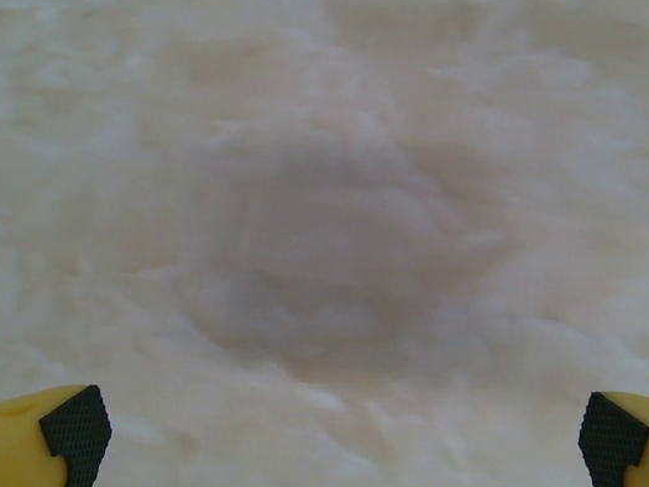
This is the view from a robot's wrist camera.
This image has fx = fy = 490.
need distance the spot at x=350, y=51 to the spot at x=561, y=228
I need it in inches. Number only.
4.7
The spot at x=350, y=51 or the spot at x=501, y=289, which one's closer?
spot at x=501, y=289
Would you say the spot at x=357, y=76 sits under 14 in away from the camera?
Yes.
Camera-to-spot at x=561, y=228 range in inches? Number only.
7.4
